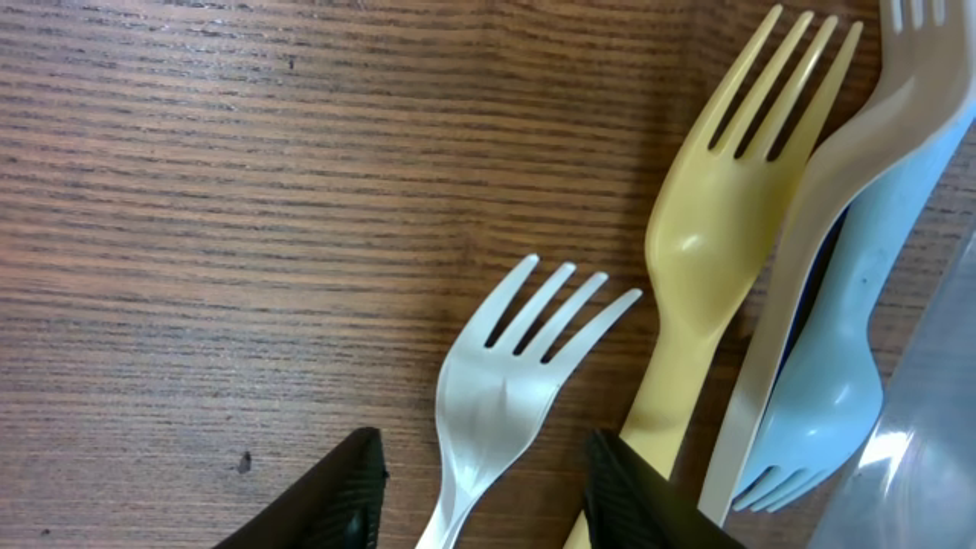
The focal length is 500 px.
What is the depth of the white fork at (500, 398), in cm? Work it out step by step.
Actual span ≈ 2.7 cm
Edge pixels: (445, 357), (539, 427)
Span in the image = sqrt((539 - 445)^2 + (427 - 357)^2) = 117 px
Distance from the camera = focal length * actual span / span in the image = 500 * 2.7 / 117 = 11.5 cm
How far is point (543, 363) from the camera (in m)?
0.110
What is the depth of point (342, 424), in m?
0.116
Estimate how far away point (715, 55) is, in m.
0.092
